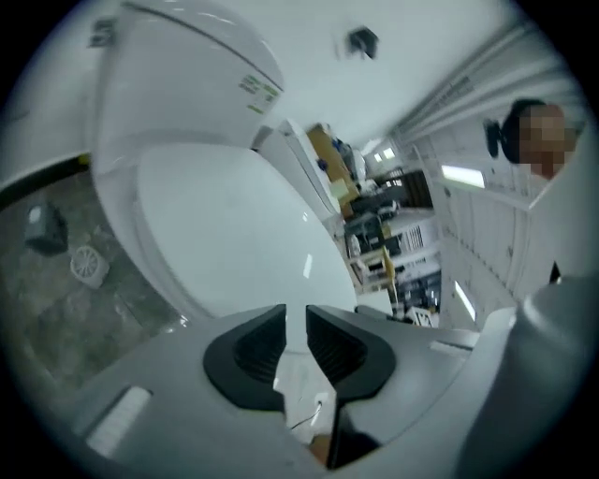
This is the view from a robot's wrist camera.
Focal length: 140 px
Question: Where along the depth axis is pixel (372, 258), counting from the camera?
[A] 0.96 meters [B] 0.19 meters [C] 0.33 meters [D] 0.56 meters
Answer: [A] 0.96 meters

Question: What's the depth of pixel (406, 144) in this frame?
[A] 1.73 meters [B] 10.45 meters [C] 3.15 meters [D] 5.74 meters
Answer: [C] 3.15 meters

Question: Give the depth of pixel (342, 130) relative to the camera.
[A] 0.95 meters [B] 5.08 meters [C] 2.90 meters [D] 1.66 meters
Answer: [D] 1.66 meters

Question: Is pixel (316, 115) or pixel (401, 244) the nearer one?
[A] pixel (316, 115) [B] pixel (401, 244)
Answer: [A] pixel (316, 115)

